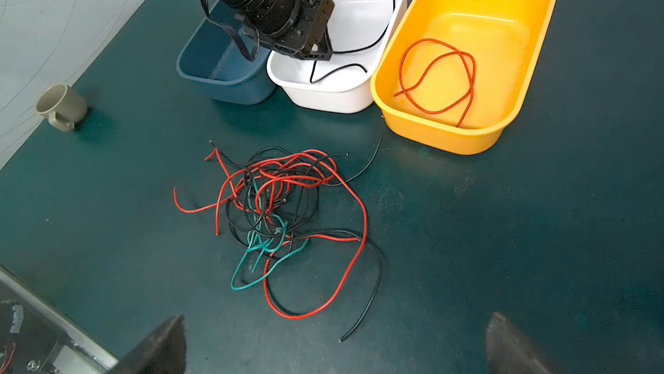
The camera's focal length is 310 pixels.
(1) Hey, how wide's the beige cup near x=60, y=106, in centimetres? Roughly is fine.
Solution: 8 cm
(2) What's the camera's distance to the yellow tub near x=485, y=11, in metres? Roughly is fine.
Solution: 0.44 m
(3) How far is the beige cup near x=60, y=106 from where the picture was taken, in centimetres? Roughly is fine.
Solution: 54 cm
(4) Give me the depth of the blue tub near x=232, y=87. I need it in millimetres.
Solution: 437 mm
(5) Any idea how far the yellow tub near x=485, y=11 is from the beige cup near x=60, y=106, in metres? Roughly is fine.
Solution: 0.72 m
